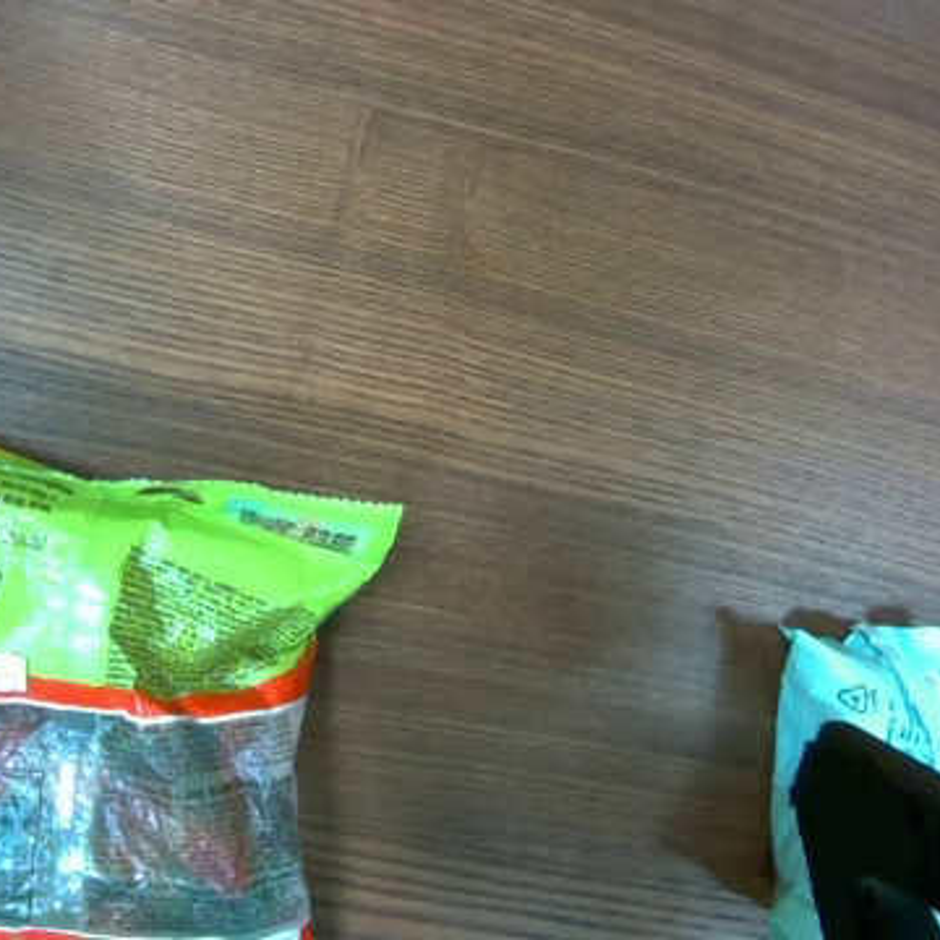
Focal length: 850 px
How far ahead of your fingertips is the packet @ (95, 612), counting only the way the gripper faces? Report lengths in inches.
4.1

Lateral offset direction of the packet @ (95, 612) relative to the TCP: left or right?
left

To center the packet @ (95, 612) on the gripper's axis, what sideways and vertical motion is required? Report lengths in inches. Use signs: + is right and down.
[-2.8, 2.1]

